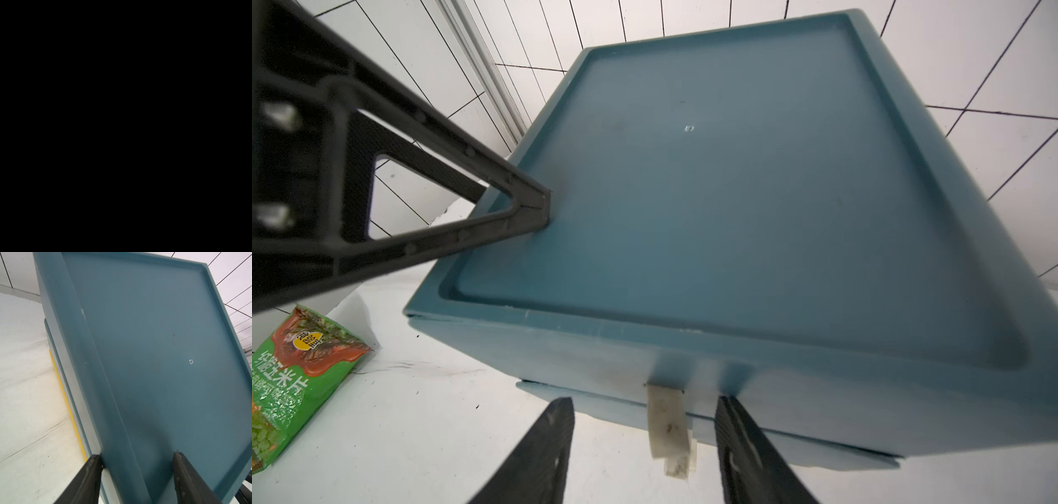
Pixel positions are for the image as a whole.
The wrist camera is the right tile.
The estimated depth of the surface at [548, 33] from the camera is 48.9 cm.
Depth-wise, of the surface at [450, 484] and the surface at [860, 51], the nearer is the surface at [860, 51].
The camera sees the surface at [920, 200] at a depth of 9.2 cm.
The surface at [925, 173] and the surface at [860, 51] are 8.6 cm apart.
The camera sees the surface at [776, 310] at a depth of 8.2 cm.
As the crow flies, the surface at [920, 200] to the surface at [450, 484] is 39.3 cm.
